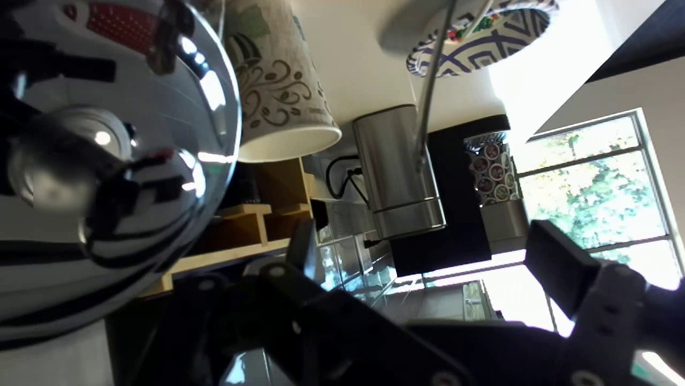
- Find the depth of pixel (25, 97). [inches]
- 4.4 in from the camera.
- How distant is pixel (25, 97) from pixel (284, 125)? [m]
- Roughly 0.172 m.
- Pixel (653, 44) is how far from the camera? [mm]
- 3182 mm, roughly.
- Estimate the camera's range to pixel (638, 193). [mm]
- 3637 mm from the camera.
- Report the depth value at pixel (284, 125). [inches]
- 10.8 in or so.
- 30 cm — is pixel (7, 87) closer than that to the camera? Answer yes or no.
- yes
